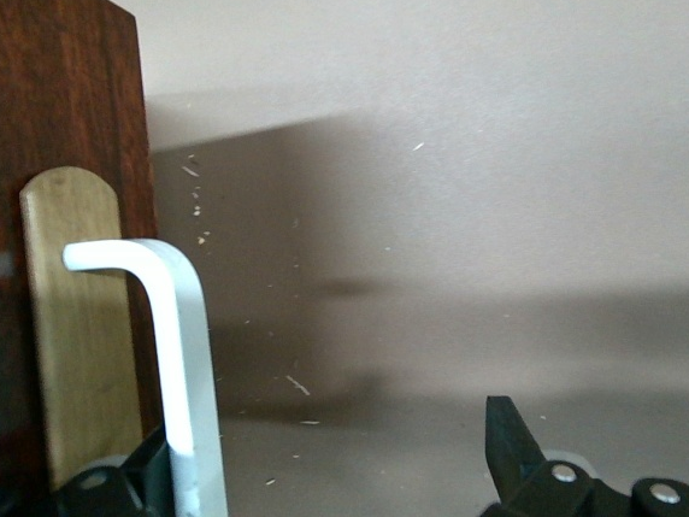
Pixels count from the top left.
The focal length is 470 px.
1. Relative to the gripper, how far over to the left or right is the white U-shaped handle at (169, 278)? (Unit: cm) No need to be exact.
Left: 4 cm.
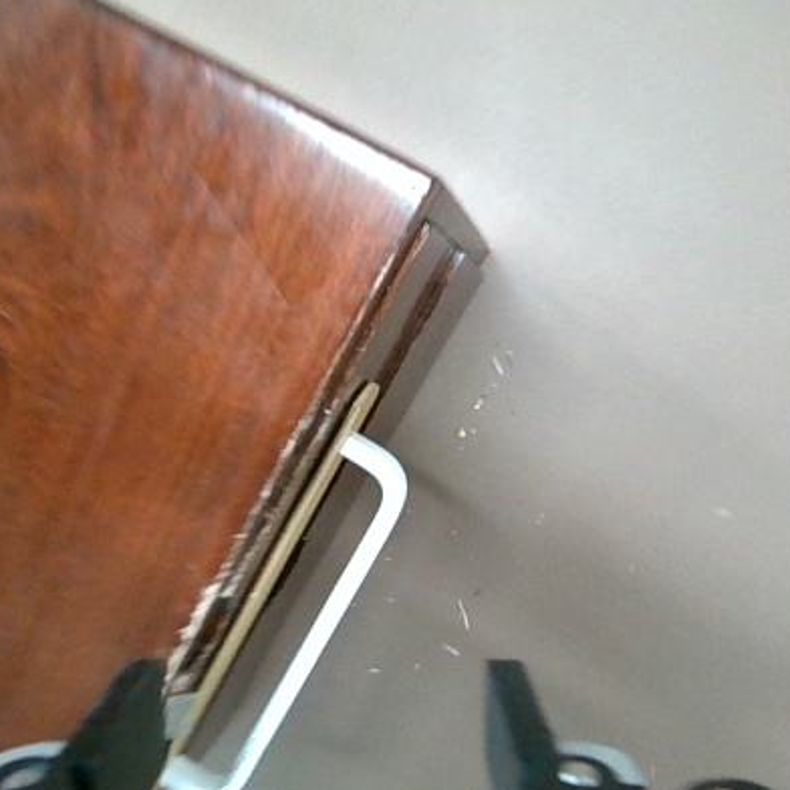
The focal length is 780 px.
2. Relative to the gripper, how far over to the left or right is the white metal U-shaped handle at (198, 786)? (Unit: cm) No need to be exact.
Left: 6 cm.
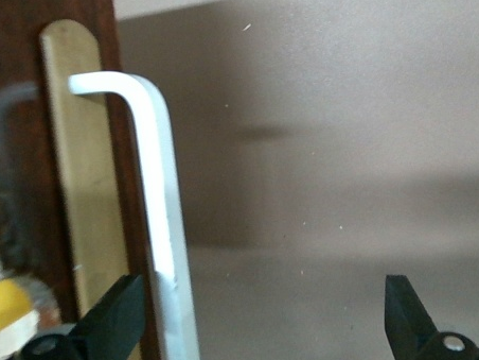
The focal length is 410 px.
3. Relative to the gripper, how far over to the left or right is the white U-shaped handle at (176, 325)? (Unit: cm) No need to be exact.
Left: 3 cm.
